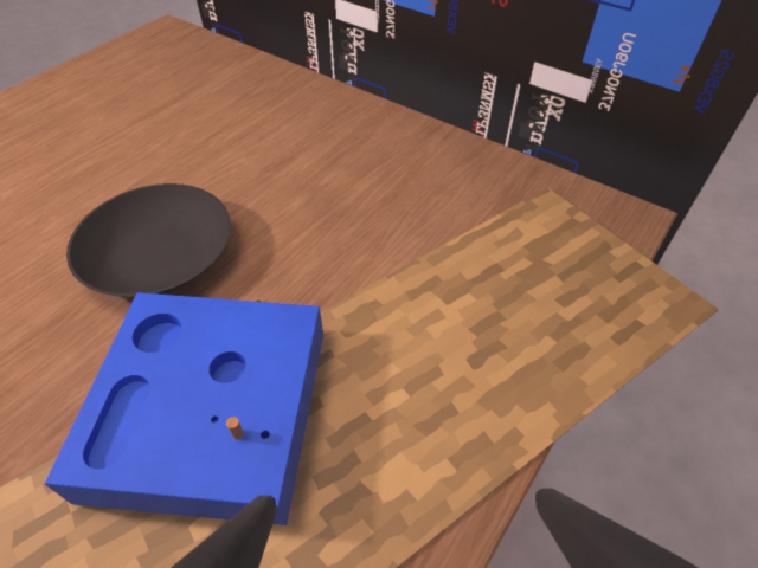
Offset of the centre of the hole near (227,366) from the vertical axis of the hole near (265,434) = 6.3 cm
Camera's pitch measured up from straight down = 40 deg
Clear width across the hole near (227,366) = 2.7 cm
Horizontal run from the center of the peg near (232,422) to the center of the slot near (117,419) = 8.6 cm
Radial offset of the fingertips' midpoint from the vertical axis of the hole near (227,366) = 19.8 cm
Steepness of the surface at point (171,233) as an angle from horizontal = 0 deg
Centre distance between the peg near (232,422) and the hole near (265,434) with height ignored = 1.8 cm
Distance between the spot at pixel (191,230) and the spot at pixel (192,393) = 21.6 cm
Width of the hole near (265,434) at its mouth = 0.6 cm
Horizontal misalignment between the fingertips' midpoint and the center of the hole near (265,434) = 13.5 cm
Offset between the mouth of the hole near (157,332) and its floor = 1.3 cm
